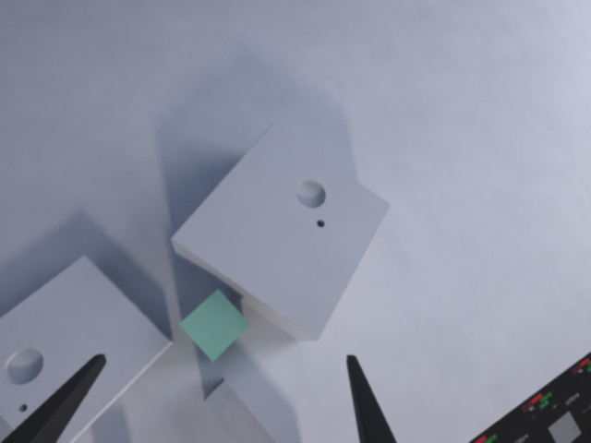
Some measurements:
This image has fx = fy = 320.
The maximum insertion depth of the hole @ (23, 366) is 0.5 cm.
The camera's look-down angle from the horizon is 65 deg.
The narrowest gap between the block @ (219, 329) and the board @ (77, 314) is 1.2 cm.
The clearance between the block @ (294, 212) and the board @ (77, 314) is 4.6 cm.
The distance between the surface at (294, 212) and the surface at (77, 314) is 16.7 cm.
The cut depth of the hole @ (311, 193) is 0.4 cm.
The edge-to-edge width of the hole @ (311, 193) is 2.6 cm.
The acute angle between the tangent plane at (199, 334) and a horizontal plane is 0 deg.
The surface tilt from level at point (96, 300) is 0 deg.
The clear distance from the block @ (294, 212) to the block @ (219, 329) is 0.7 cm.
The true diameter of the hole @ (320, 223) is 0.6 cm.
